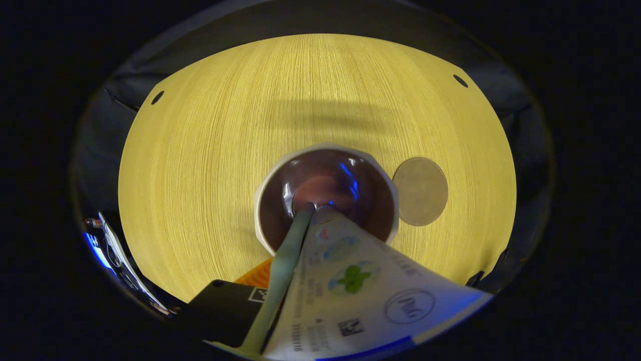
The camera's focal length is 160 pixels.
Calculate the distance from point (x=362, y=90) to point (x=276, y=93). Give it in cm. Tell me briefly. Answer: ~17.8 centimeters
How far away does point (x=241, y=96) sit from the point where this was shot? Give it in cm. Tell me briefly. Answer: Maybe 26.1 centimeters.
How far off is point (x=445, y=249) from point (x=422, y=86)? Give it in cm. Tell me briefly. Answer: roughly 45.2 centimeters
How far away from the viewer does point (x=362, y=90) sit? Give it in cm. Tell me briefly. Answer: Its depth is about 27.4 centimeters.
